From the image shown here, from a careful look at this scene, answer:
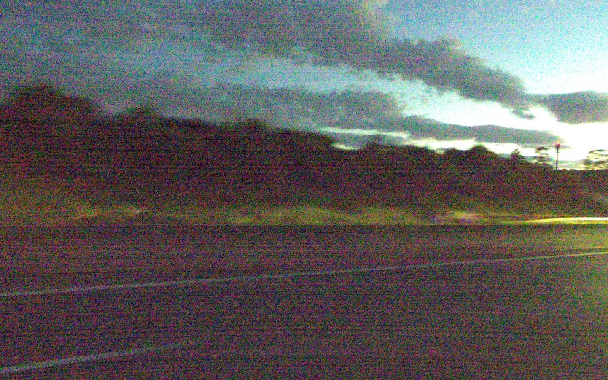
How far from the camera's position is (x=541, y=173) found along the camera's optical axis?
196 ft

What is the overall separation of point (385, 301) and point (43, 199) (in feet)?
88.3

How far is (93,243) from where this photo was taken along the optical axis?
880 cm

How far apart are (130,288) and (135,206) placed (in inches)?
918

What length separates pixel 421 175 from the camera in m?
46.0

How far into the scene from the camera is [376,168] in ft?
141

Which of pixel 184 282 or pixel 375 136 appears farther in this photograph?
pixel 375 136

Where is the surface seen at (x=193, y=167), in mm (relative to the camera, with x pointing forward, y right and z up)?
(33515, -8809, 1703)

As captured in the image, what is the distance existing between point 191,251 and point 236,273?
4.74 ft

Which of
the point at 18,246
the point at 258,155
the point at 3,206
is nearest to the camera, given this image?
the point at 18,246

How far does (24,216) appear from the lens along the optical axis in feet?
79.5

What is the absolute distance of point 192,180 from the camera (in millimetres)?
33563

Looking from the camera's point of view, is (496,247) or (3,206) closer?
(496,247)

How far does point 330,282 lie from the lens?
803 cm

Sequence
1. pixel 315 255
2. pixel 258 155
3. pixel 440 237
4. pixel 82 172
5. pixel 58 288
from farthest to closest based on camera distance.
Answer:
1. pixel 258 155
2. pixel 82 172
3. pixel 440 237
4. pixel 315 255
5. pixel 58 288

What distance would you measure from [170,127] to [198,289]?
3026 cm

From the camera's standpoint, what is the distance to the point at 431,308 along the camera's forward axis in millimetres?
6066

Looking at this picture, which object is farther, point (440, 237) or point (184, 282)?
point (440, 237)

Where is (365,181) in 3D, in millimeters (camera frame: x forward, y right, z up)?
(41843, 6222, 758)

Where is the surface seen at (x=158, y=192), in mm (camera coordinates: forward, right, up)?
(31346, -10832, -201)

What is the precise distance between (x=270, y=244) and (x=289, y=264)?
2.36 ft

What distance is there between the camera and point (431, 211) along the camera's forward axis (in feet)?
140

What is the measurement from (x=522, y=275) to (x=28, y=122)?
32.7 metres
